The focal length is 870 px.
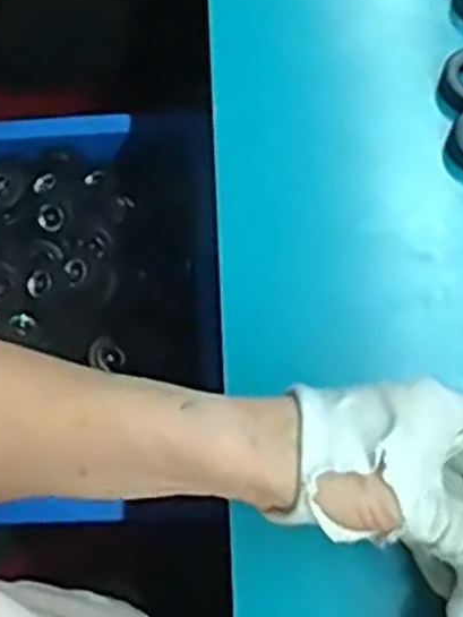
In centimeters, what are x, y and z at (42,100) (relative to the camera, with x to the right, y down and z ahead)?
(-17.7, -19.5, 79.4)

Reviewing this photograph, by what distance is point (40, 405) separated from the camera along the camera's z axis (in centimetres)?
37.6

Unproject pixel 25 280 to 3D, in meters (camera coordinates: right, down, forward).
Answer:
(-0.158, -0.023, 0.668)

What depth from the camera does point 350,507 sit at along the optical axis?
0.356 m

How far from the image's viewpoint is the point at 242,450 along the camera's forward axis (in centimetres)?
35.8

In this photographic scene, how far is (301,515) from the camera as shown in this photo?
35.9 centimetres

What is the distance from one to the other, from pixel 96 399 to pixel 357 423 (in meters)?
0.108

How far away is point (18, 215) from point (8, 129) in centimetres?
7.3

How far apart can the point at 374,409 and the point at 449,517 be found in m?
0.050

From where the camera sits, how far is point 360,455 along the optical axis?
347 mm

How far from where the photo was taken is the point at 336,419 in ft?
1.174

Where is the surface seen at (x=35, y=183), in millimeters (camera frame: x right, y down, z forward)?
(-161, -102, 703)

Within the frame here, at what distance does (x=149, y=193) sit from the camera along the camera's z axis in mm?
736

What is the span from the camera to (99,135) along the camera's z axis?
2.307 feet

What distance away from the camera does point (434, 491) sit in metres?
0.362

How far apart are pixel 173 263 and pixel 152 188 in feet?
0.224
